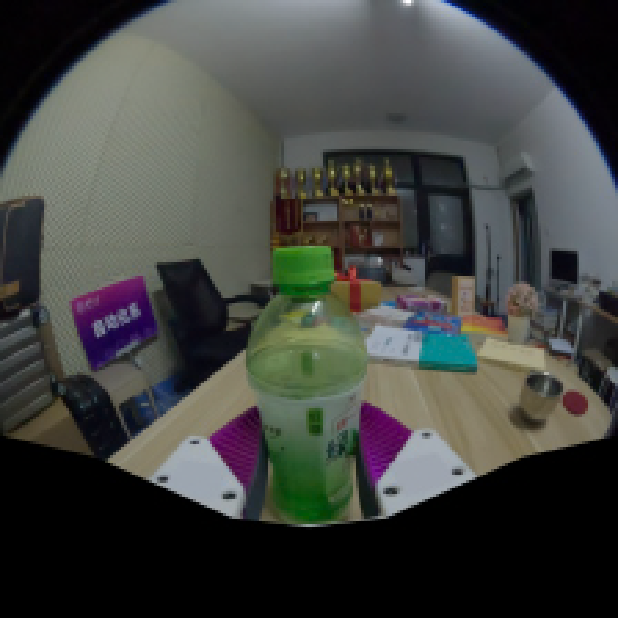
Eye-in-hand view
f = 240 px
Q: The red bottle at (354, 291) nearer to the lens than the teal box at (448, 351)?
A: no
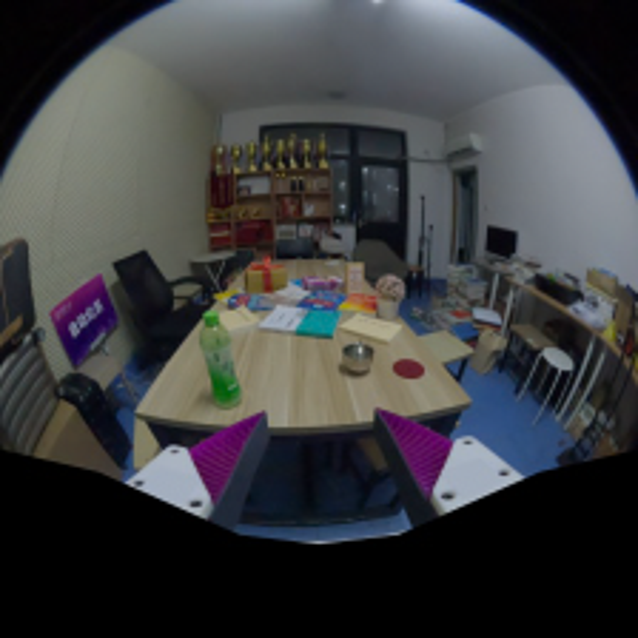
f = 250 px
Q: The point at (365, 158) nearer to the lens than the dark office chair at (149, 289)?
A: no
